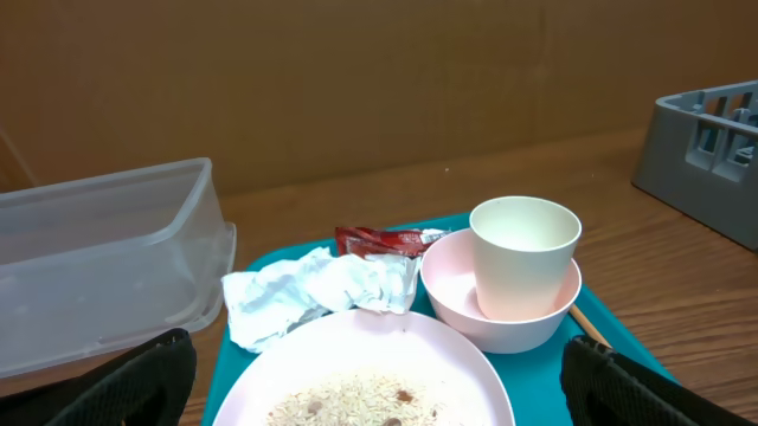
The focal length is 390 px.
Along the tool axis, the plate at (391, 348) sits beyond the tool tip by 0.146 m.
To be in line with the plate at (391, 348), the fingertips should slide 0.009 m to the right.
